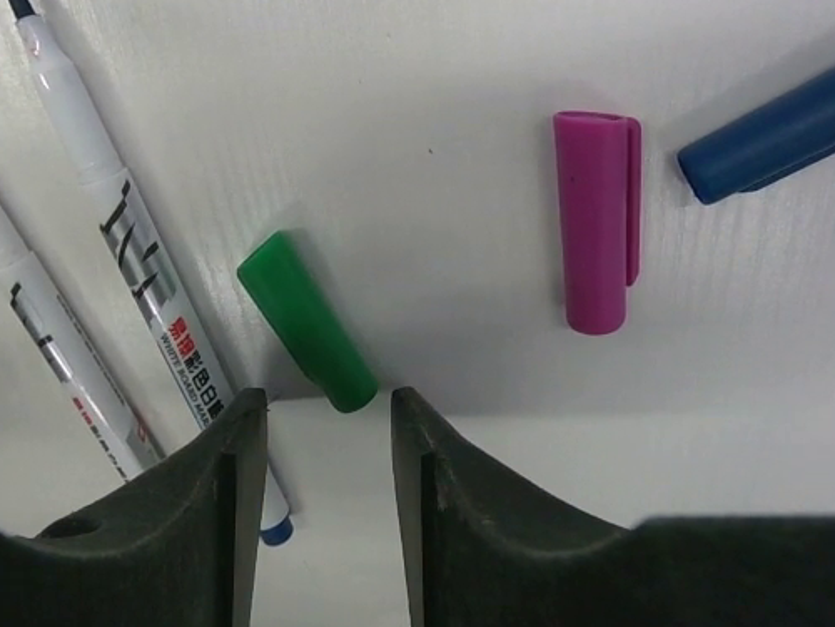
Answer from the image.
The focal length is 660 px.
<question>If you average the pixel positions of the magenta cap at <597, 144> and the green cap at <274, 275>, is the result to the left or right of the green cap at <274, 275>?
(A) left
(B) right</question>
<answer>B</answer>
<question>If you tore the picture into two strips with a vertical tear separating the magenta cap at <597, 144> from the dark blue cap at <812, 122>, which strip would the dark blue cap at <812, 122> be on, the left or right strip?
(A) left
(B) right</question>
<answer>B</answer>
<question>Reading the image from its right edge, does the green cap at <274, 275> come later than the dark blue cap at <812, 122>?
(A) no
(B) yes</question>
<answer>B</answer>
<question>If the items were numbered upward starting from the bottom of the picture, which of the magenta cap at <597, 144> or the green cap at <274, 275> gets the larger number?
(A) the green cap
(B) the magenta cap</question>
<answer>B</answer>
